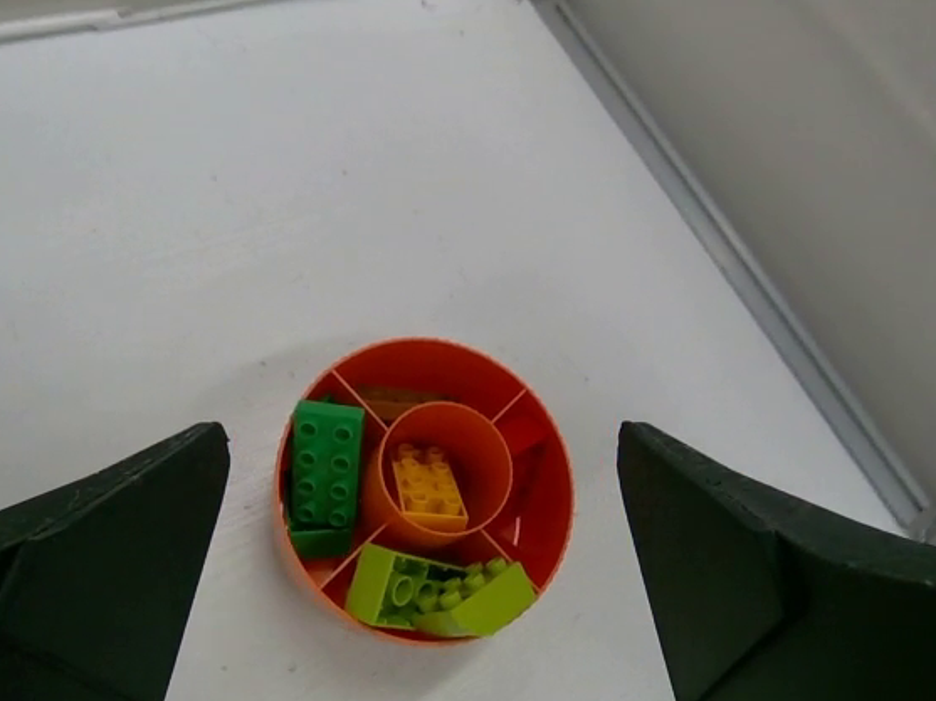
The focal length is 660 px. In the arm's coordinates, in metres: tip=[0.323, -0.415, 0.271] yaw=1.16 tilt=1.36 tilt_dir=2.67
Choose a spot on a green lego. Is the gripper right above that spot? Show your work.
Green lego: pixel (481, 604)
Spot straight below the gripper: (315, 577)
Error right in the image ≈ 0.065 m
Error up in the image ≈ -0.017 m
Image right, in the arm's axes = (cos(yaw), sin(yaw)) = (cos(1.16), sin(1.16)) = (0.399, 0.917)
Image up, in the arm's axes = (-sin(yaw), cos(yaw)) = (-0.917, 0.399)
Move = error right * image right + error up * image up = 0.065 * (0.399, 0.917) + (-0.017) * (-0.917, 0.399) = (0.042, 0.053) m
Goal = tip + move = (0.323, -0.415) + (0.042, 0.053) = (0.365, -0.362) m
Length of the move = sqrt(0.042^2 + 0.053^2) = 0.068 m
Lined up (within 0.02 m)? 0.068 >= 0.02, so no
